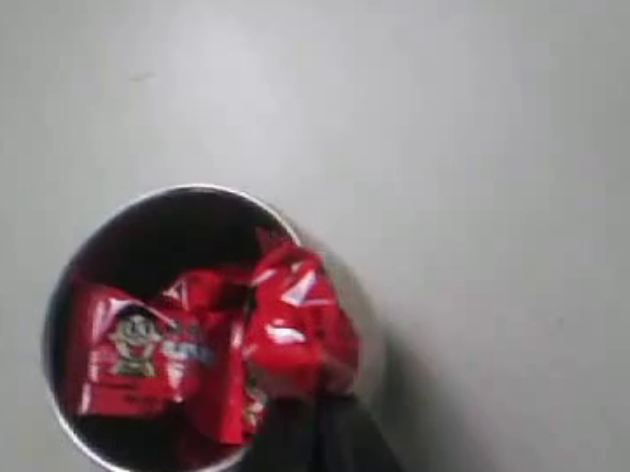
What's the camera depth reading for the spot at pixel [408, 114] (centimetres)? Around 27.7 centimetres.
If you stretched a string from the spot at pixel [478, 450] straight to the spot at pixel [508, 352], how long would it be (centimetres)? Around 2.8 centimetres.
i need the depth for the spot at pixel [478, 450]
[centimetres] Around 23.8 centimetres.
